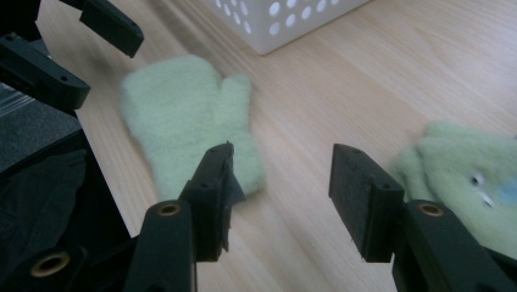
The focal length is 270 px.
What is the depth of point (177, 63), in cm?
17.9
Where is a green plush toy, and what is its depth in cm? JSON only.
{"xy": [455, 170], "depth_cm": 12.8}
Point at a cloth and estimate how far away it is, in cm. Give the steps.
Position in the image: (183, 106)
Opposite edges: (136, 137), (247, 120)
Size in pixels = sqrt((247 - 136)^2 + (137 - 120)^2) = 112 px
Real size: about 6.8 cm
Depth = focal length * real size / size in pixels = 270 * 6.8 / 112 = 16.4 cm
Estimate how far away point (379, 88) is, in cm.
18.7
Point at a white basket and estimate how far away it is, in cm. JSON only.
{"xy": [268, 22], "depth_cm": 18.5}
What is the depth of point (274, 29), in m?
0.194
